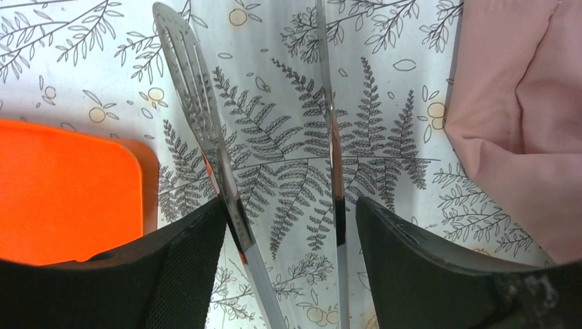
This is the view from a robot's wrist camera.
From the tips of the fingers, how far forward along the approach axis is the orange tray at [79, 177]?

1.5 cm

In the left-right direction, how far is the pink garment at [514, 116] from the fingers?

right 10.2 cm

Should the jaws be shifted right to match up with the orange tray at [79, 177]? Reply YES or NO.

NO

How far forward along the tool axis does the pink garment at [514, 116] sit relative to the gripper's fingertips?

2.3 cm

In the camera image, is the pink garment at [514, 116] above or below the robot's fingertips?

above

